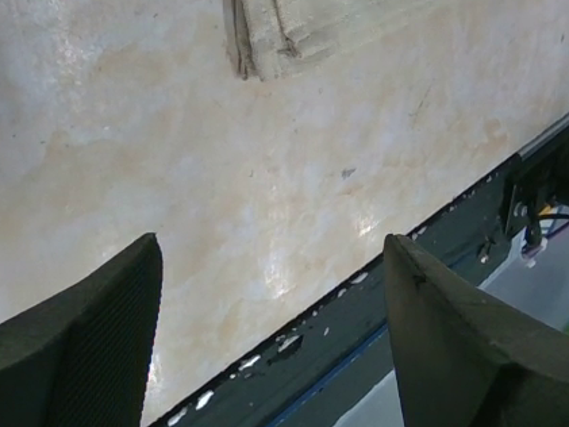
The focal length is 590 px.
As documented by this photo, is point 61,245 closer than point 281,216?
Yes

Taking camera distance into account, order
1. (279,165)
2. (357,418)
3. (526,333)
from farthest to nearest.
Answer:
(357,418), (279,165), (526,333)

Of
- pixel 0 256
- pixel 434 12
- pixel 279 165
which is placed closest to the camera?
pixel 0 256

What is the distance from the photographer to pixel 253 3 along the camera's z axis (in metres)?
0.222

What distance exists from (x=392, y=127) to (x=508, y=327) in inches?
10.00

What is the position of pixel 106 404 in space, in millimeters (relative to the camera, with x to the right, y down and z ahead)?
(-30, 32, 100)

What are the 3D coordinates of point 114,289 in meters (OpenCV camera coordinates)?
(-0.031, 0.014, 0.105)

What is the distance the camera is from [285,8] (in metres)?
0.235

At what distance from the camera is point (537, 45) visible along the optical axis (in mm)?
432

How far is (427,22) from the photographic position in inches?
12.39

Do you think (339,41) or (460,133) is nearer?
(339,41)

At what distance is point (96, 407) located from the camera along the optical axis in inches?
3.73

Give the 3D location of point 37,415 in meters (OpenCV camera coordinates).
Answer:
(-0.030, 0.024, 0.071)

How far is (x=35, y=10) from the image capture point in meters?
0.167

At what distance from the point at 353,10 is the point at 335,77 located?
0.106 ft

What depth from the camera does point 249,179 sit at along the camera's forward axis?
0.868 feet

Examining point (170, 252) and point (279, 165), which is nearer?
point (170, 252)

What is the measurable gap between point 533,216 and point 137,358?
471 mm

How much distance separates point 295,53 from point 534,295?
21.50 inches

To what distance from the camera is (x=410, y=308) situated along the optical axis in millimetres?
121

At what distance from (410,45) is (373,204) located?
96 mm

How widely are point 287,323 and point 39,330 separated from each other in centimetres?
25.9

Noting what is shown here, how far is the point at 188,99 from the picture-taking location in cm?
22.1
